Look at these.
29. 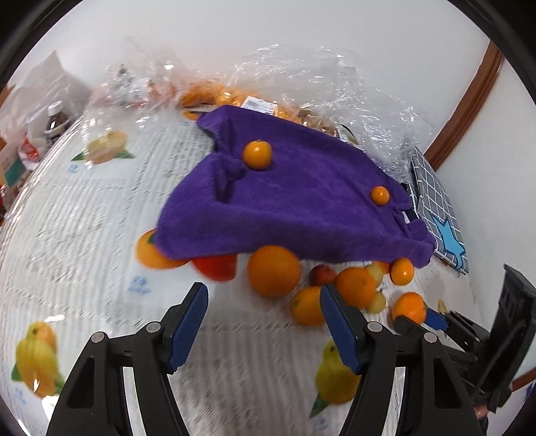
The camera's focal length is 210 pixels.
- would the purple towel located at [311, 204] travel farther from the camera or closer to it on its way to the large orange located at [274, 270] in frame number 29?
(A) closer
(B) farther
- A
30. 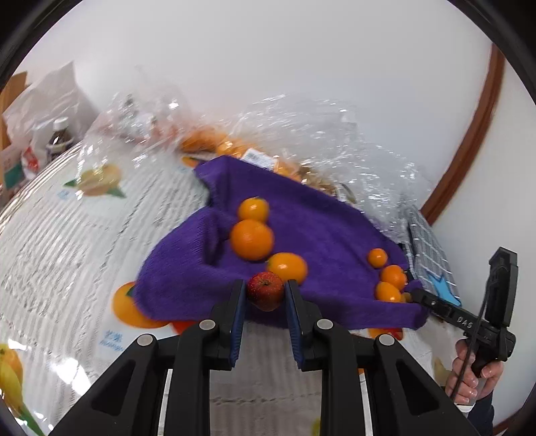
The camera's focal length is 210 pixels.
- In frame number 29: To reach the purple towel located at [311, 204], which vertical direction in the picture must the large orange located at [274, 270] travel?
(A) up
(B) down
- A
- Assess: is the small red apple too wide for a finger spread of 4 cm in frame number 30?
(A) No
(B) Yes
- A
